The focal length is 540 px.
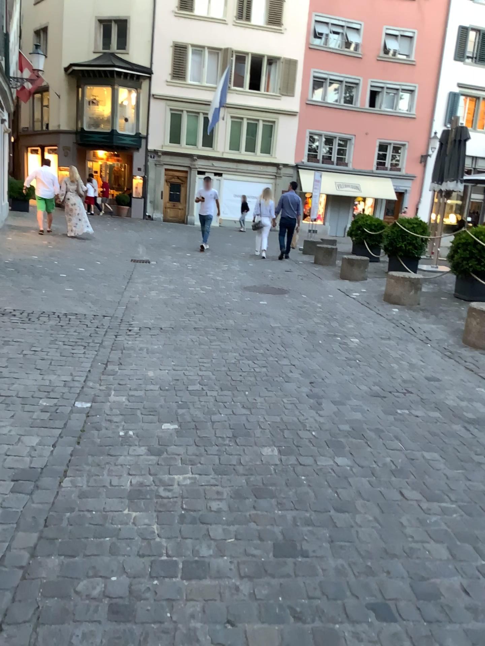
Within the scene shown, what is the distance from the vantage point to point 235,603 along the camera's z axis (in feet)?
5.61

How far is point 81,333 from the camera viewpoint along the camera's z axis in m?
4.67

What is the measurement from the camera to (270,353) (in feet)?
14.7

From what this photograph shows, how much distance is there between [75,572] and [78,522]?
0.99 ft

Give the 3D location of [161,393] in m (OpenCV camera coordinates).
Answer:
(-0.51, 0.50, 3.45)

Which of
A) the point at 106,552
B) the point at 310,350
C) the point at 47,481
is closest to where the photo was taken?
the point at 106,552

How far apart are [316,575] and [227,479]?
695mm

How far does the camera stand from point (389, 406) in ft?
11.7

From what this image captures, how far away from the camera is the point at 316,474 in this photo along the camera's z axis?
8.44 feet

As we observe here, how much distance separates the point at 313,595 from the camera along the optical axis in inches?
69.7

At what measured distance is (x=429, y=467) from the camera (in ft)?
9.07

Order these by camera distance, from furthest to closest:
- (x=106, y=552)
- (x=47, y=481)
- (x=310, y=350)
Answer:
(x=310, y=350)
(x=47, y=481)
(x=106, y=552)

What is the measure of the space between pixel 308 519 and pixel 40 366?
2396 mm

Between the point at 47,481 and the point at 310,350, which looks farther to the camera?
the point at 310,350

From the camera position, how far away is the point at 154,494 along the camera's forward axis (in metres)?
2.31

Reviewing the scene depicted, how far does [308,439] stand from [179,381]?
1.11 metres

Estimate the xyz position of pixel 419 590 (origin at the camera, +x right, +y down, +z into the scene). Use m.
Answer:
(0.61, 0.94, 1.84)

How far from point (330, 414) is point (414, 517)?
1090 millimetres

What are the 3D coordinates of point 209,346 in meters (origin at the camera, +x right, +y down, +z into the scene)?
(-0.27, 0.25, 4.54)

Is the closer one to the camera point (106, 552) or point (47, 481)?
point (106, 552)

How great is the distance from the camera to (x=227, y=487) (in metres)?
2.40

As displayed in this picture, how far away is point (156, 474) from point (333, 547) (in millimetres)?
876
